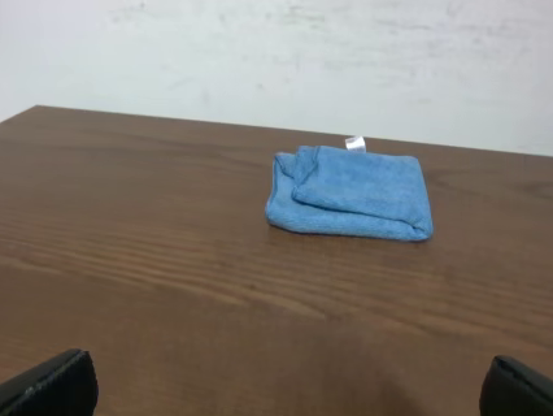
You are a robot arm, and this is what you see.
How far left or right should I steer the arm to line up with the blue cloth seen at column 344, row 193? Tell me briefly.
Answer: Should be 6 cm to the right.
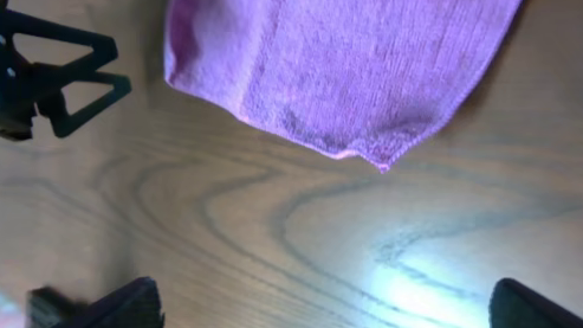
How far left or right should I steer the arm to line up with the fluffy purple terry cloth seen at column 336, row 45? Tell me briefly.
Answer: Should be 1 cm to the right.
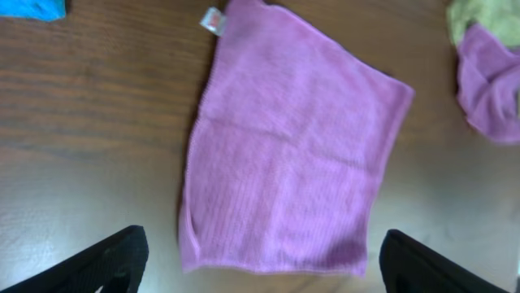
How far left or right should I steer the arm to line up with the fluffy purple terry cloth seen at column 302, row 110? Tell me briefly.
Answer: Should be 5 cm to the right.
